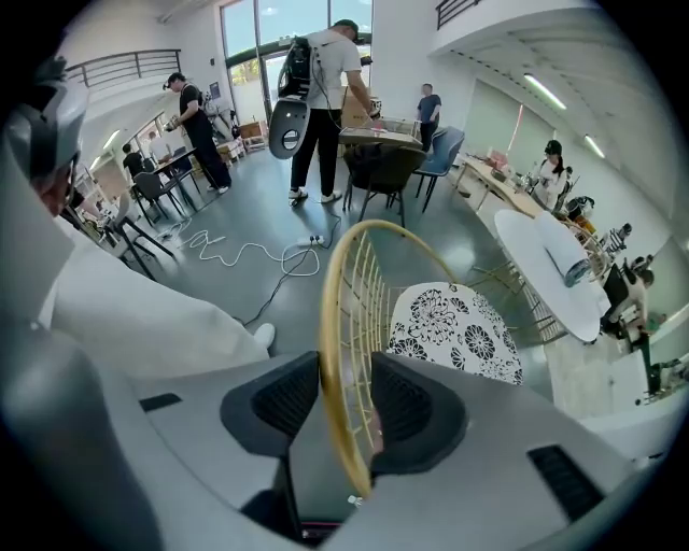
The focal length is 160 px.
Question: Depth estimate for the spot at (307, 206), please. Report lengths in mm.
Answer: Roughly 1565 mm from the viewpoint.

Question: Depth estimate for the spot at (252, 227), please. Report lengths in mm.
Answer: Roughly 1381 mm from the viewpoint.

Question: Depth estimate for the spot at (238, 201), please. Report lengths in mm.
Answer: Roughly 1688 mm from the viewpoint.

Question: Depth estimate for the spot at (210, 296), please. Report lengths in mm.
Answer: Roughly 969 mm from the viewpoint.

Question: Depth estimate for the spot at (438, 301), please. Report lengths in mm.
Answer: Roughly 405 mm from the viewpoint.

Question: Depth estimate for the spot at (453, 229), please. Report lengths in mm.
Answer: Roughly 1405 mm from the viewpoint.

